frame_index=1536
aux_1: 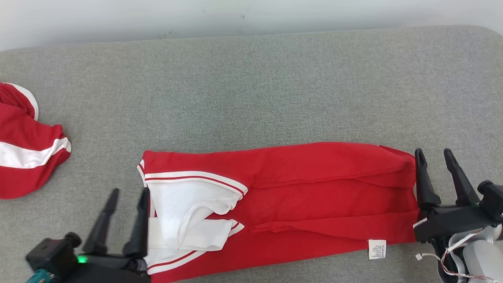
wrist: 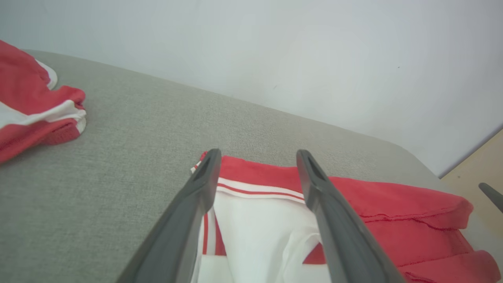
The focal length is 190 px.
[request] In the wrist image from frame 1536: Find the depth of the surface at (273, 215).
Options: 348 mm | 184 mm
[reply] 184 mm
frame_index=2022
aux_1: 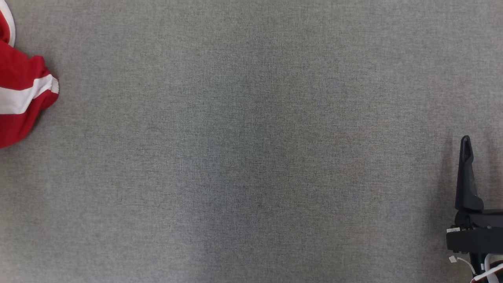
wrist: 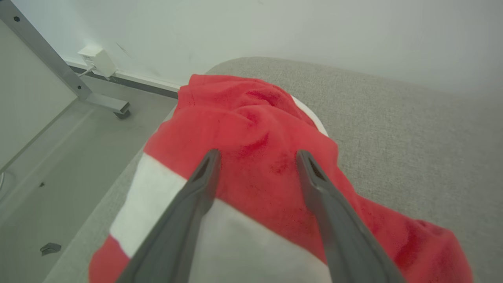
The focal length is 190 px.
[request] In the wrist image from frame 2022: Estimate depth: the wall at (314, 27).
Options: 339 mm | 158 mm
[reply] 339 mm
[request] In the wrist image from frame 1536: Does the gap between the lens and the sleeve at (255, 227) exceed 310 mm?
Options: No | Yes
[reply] No
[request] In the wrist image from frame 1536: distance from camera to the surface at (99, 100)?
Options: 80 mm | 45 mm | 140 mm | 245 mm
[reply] 245 mm
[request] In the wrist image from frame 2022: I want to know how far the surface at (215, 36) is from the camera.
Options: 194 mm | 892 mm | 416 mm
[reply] 416 mm
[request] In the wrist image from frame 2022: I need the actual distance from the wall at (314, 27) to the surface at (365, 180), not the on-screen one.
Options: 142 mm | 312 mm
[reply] 312 mm
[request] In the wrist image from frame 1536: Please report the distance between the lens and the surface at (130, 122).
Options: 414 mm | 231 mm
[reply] 231 mm
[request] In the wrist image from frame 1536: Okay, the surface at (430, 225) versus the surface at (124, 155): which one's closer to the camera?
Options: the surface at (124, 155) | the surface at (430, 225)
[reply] the surface at (124, 155)
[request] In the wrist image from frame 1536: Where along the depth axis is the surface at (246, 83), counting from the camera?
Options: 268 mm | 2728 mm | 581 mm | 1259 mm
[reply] 581 mm
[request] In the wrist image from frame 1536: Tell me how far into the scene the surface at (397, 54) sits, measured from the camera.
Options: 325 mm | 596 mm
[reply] 596 mm
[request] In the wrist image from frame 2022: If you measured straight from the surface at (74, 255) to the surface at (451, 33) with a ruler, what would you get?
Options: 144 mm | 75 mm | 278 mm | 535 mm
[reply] 535 mm
